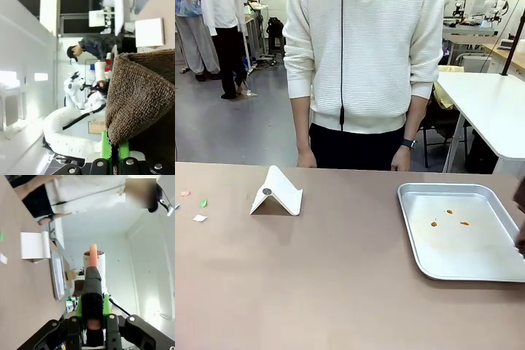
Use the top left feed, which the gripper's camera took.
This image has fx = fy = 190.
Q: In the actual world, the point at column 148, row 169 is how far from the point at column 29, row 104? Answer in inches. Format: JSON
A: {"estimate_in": 160.5}
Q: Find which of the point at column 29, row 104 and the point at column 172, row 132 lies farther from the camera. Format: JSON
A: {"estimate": "point at column 29, row 104"}
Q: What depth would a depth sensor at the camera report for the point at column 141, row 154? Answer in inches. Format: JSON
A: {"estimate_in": 4.3}
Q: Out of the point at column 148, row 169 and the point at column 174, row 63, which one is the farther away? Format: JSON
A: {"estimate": "point at column 174, row 63"}
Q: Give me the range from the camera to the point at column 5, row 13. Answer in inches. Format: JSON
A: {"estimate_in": 108.9}
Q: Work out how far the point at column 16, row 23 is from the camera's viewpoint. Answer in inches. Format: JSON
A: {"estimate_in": 127.6}
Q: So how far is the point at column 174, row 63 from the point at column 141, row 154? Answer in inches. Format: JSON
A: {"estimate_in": 2.5}
